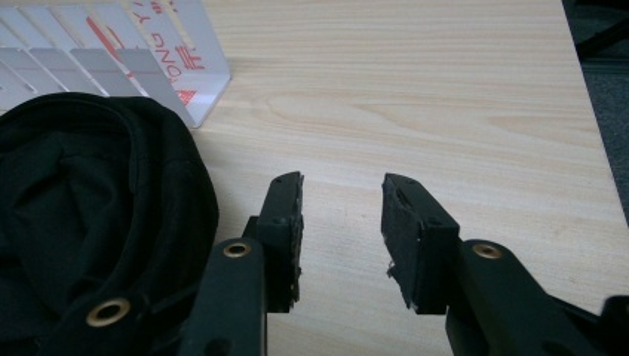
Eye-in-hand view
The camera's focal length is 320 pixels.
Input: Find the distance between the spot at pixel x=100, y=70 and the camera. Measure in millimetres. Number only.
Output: 217
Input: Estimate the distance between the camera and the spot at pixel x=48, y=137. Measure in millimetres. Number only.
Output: 159
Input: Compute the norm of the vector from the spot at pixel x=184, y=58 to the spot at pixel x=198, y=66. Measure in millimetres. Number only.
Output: 12
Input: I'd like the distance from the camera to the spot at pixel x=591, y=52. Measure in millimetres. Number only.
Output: 1068
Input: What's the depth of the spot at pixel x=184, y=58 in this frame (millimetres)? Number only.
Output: 276
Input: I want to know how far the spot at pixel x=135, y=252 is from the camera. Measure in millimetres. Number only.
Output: 111
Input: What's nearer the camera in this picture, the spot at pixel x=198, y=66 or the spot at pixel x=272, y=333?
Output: spot at pixel x=272, y=333
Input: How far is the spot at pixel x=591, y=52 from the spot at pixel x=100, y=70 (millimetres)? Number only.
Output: 1409
